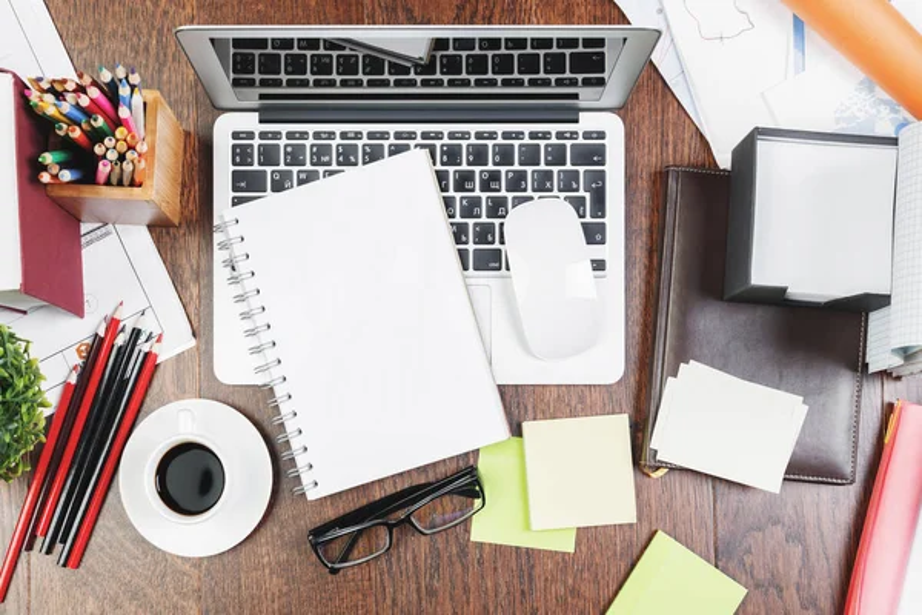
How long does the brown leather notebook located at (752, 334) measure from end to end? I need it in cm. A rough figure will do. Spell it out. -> Twenty-five centimetres.
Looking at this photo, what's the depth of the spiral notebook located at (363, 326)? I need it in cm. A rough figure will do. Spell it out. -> Seventy-seven centimetres.
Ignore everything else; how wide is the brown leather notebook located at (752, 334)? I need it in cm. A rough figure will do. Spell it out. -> Seventeen centimetres.
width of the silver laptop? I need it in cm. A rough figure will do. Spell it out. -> Thirty centimetres.
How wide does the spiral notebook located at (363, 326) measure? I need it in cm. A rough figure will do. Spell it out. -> Sixteen centimetres.
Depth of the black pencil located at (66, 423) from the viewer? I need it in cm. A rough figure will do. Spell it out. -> Seventy-seven centimetres.
